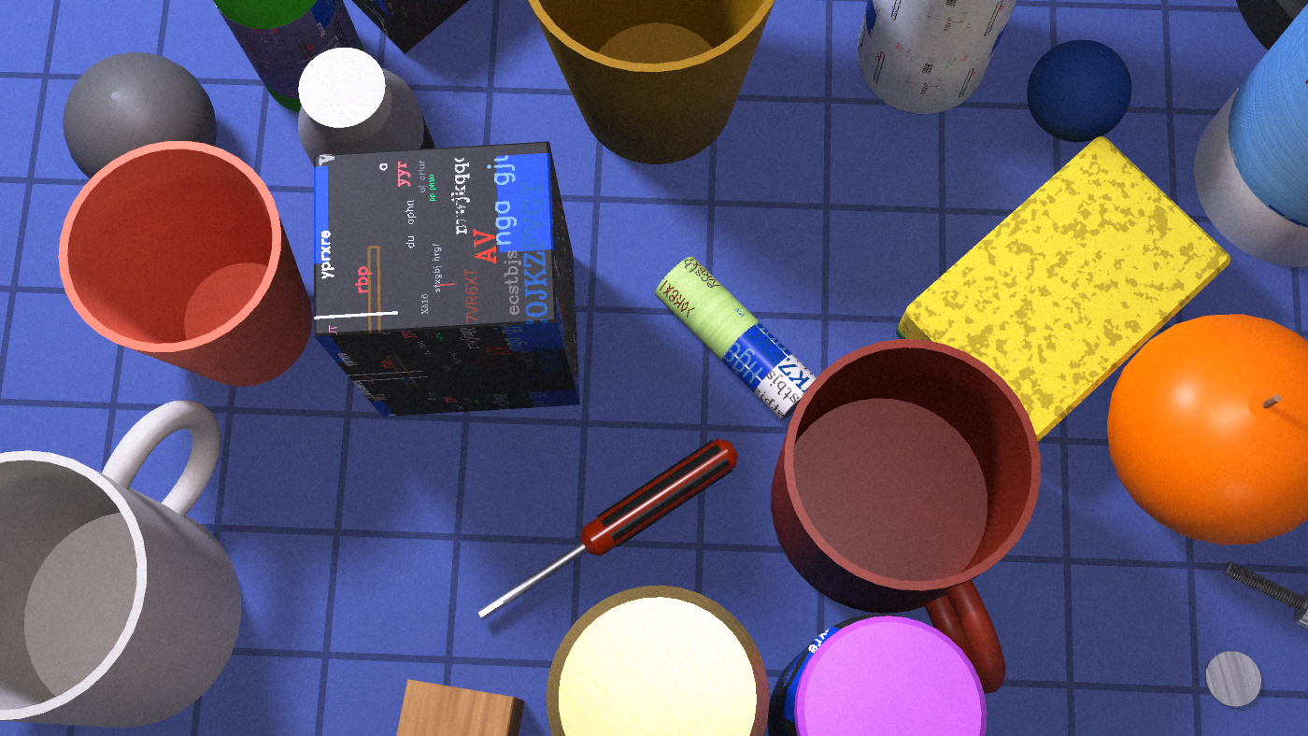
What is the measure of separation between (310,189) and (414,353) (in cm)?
14.3

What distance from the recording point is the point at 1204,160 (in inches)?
23.77

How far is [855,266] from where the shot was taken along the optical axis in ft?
1.999

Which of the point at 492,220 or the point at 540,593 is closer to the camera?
the point at 492,220

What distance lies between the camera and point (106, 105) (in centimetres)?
57.0

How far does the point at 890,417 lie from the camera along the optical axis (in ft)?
1.934

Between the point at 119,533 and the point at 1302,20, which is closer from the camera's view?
the point at 1302,20

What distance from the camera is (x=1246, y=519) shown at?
52.4cm

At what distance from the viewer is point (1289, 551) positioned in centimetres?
57.8

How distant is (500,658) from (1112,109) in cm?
31.3

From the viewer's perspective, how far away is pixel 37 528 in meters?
0.558

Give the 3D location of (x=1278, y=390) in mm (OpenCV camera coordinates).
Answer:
(210, 8, 516)

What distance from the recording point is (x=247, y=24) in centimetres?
55.4

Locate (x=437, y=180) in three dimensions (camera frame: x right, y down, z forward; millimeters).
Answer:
(-70, -60, 496)

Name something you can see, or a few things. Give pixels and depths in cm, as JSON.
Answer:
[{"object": "screwdriver", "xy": [635, 512], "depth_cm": 57.3}, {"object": "bolt", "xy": [1271, 591], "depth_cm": 56.6}]

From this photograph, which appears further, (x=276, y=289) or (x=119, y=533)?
(x=119, y=533)

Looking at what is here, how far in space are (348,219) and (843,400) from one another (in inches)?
7.89

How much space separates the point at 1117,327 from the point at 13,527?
1.329 ft
